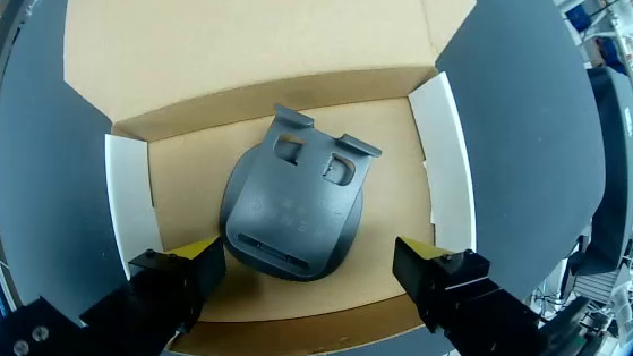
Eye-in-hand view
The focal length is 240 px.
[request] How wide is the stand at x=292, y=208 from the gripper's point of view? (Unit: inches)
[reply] Roughly 3.4 in
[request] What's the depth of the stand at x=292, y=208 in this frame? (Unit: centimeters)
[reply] Roughly 13.3 cm
